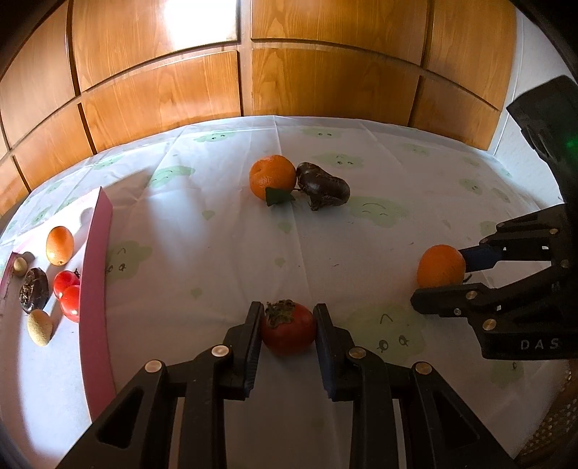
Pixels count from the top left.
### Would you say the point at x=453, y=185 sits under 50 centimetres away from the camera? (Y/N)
Y

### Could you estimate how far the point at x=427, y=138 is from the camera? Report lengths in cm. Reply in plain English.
Along the camera's viewing axis, the point at x=427, y=138 is 37.6 centimetres out.

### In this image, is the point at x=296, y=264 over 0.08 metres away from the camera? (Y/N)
Y

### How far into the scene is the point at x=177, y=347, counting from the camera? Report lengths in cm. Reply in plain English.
The distance from the camera to the point at x=177, y=347 is 10.6 centimetres.

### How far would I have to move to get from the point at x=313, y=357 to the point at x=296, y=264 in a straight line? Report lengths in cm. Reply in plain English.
The direct distance between the point at x=313, y=357 and the point at x=296, y=264 works out to 6.3 centimetres.

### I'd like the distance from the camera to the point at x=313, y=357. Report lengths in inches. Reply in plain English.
The distance between the lens and the point at x=313, y=357 is 4.3 inches.

